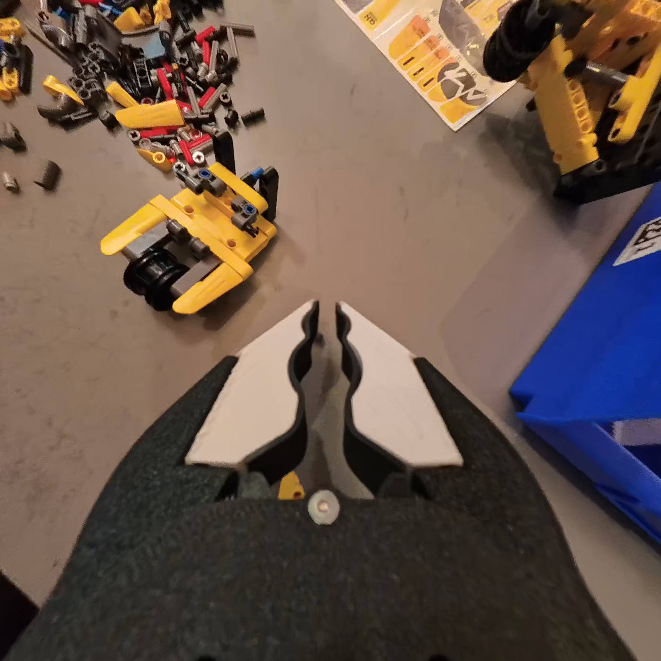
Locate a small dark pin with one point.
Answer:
[320, 337]

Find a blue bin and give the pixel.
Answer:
(608, 357)

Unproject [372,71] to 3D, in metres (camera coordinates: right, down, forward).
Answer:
(0.031, -0.193, 0.207)

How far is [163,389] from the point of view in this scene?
0.167 metres

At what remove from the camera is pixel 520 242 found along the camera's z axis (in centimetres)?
20.2

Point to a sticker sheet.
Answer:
(429, 61)

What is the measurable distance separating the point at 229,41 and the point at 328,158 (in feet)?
0.345

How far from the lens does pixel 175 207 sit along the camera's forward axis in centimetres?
16.2

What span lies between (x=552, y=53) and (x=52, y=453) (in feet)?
1.207

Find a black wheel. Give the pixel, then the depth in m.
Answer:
[160, 277], 0.146 m

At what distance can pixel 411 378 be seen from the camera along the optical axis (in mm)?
87

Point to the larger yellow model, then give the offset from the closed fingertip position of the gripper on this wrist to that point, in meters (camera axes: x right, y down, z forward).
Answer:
(572, 93), offset (0.142, -0.125, 0.010)

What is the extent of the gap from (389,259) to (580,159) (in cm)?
13.0

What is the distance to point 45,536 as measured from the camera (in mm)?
152

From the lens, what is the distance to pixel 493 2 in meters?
0.220

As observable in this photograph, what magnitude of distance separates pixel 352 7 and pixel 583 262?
0.848 ft

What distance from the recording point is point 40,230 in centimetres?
17.0

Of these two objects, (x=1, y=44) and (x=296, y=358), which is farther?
(x=1, y=44)

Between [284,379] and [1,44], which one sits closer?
[284,379]

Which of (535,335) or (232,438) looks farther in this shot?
(535,335)

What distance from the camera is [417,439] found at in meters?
0.069

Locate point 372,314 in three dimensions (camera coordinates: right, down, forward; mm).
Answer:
(28, -10, 186)
